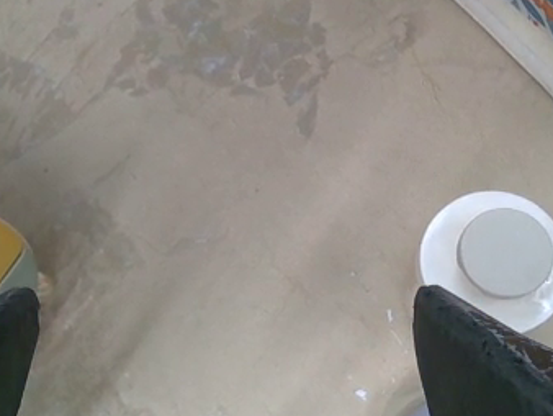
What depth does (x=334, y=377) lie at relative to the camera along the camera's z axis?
16.63 inches

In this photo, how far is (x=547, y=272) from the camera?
274 millimetres

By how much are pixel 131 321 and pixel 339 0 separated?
0.941 feet

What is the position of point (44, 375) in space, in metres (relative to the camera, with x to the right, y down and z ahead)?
(-0.164, 0.119, 0.448)

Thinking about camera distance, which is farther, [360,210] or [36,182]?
[36,182]

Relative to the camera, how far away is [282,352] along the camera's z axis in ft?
1.41

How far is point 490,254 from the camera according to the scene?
0.915ft

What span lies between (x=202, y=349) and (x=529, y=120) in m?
0.28

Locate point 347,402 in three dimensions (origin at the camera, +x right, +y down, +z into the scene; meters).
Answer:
(0.046, 0.126, 0.417)

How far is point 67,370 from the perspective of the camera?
0.45 metres

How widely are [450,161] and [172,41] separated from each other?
0.765 ft

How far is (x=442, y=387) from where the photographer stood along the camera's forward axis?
5.05 inches

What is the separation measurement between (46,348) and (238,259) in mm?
152

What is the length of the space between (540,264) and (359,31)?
0.868 feet

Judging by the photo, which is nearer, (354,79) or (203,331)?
(203,331)

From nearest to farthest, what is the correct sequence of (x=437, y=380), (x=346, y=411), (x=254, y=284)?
(x=437, y=380)
(x=346, y=411)
(x=254, y=284)

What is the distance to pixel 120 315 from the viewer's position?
0.45m

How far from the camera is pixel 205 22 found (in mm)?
502

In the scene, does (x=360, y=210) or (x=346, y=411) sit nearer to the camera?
(x=346, y=411)

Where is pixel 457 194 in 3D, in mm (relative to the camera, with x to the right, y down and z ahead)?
(124, -10, 441)

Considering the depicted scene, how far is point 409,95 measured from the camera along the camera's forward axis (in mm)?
464

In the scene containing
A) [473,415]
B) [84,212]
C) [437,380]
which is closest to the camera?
[473,415]

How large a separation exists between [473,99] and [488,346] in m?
0.38
